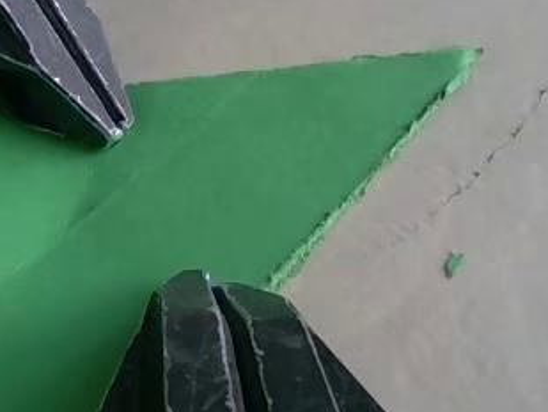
Estimate the distance between the camera and the point at <109, 25>. Answer in centimeters. Roughly is fine. Reply in plain English.
From the lens, the point at <109, 25> is about 14 cm away.

Tell me if the point at <495, 301> is nearer to the camera than 20 cm.
yes

Distance of the point at <155, 327> from the lens? Answer in centimeters. Roughly is fine. Reply in plain English.
The z-distance from the camera to the point at <155, 327> is 8 cm.

Distance between the point at <382, 27> and the point at <109, 25> please
Answer in centimeters. Roughly is fine. Reply in plain English.
Between the point at <382, 27> and the point at <109, 25>, the distance is 5 cm.

Range to the point at <94, 213>? Answer in centimeters. Roughly is fine. Reply in plain English.
The estimated depth of the point at <94, 213> from the camera is 11 cm.

Between the point at <382, 27> and the point at <199, 375>, which is further from where the shot was taken? Reply in plain English.
Between the point at <199, 375> and the point at <382, 27>, the object deeper in the scene is the point at <382, 27>.

Measure the straight-line distance from the point at <155, 327> to the point at <199, 375>. Answer in centimeters. Roughly is fine. Reply in plain English.
The vector from the point at <155, 327> to the point at <199, 375> has a length of 1 cm.

